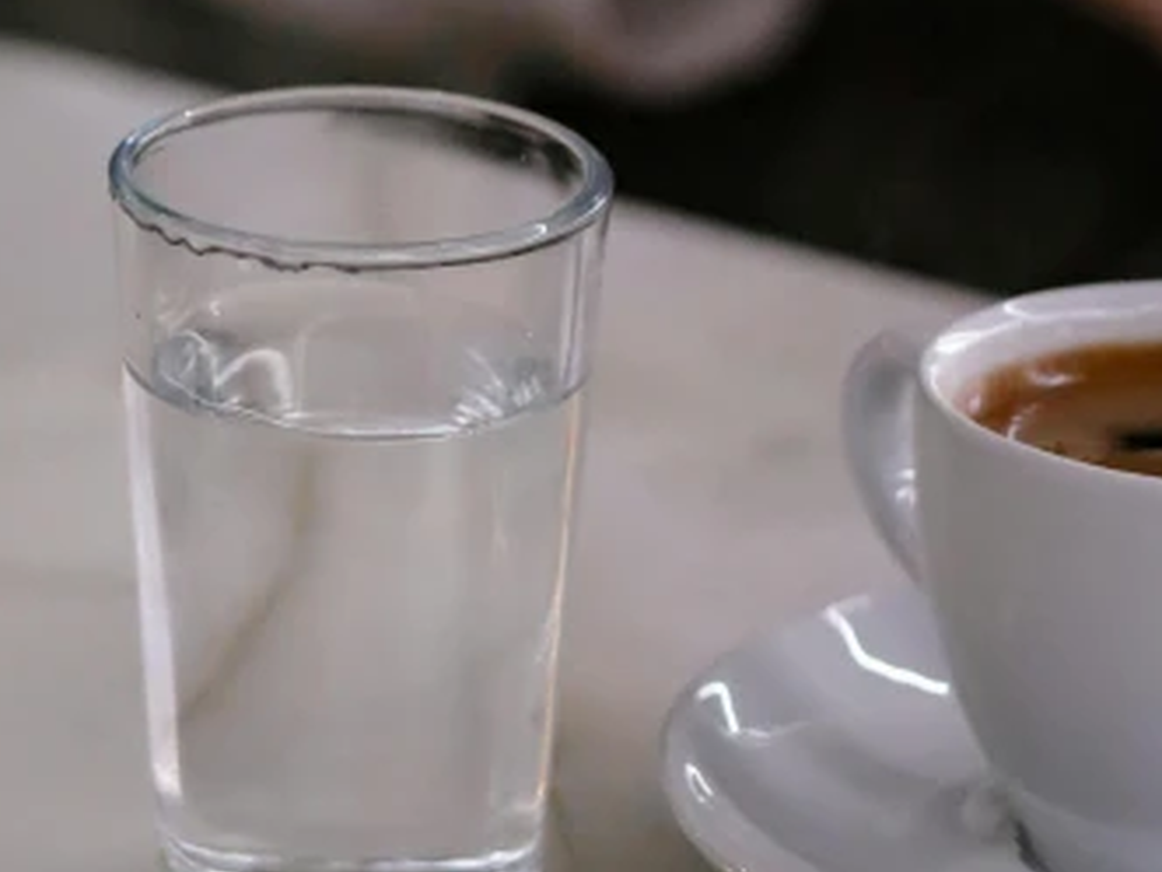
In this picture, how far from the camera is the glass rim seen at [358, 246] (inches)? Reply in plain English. 22.8 inches.
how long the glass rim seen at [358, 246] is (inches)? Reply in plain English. Around 2.4 inches long.
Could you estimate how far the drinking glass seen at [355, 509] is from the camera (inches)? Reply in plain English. Close to 23.2 inches.
